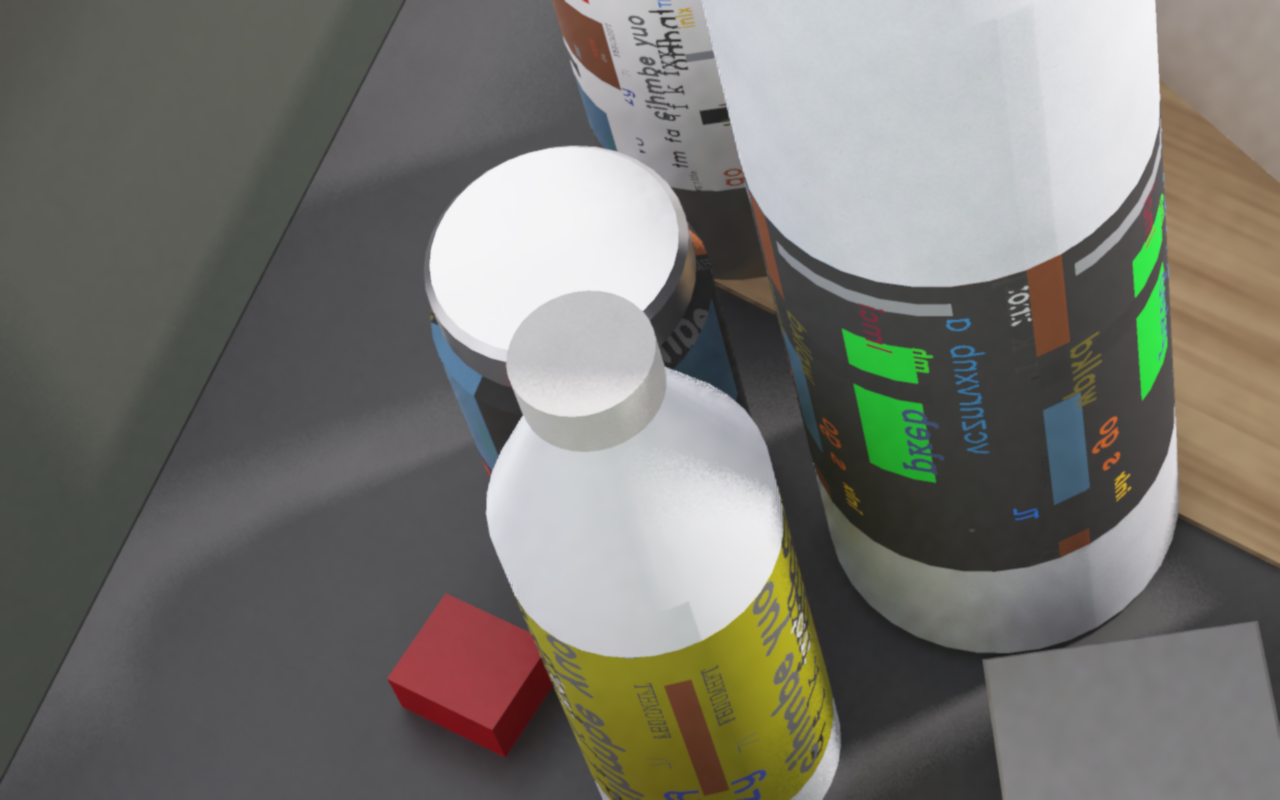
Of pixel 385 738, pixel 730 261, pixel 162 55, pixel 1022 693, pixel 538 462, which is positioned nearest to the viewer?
pixel 538 462

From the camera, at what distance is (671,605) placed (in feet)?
1.98

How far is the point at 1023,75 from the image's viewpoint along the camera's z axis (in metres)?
0.54

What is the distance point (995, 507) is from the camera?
66.0 cm

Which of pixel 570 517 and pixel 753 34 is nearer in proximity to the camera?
pixel 753 34

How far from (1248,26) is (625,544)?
247 mm

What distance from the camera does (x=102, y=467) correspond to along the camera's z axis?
0.92m

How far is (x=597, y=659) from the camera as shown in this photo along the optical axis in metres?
0.62

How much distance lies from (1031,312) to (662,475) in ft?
0.27

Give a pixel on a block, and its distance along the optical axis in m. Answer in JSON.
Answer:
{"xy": [472, 675], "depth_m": 0.725}

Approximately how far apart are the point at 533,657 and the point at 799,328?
0.438 feet

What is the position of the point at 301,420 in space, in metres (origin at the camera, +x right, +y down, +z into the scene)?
(-0.092, 0.006, 0.795)

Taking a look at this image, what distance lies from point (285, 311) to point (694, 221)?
0.12 m

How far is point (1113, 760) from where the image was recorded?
2.131 ft

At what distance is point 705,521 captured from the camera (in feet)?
1.97

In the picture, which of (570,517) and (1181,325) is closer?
(570,517)

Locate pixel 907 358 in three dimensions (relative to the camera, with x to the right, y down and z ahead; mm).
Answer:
(56, -9, 614)

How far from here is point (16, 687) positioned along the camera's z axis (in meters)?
0.90
